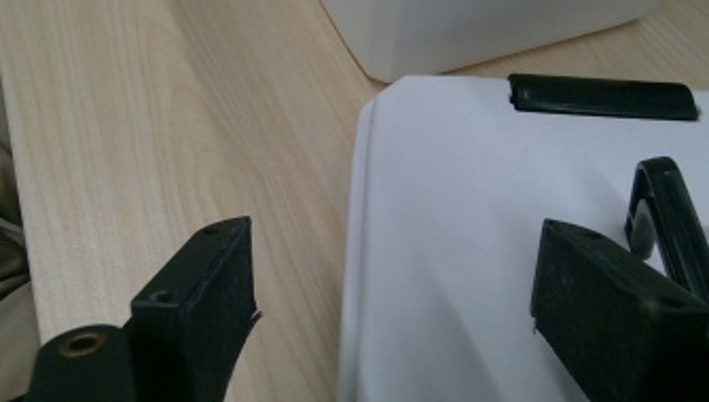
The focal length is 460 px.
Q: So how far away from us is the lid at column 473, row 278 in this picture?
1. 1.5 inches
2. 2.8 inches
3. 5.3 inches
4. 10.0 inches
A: 3
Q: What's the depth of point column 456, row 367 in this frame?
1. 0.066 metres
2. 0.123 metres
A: 2
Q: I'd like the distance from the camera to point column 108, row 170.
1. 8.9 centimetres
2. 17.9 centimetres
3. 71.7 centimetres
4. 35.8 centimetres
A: 2
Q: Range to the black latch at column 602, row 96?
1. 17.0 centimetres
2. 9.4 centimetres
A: 1
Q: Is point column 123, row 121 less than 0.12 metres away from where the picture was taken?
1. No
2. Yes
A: 1
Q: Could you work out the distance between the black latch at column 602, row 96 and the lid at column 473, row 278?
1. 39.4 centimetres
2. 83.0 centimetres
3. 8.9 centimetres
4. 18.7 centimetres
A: 3
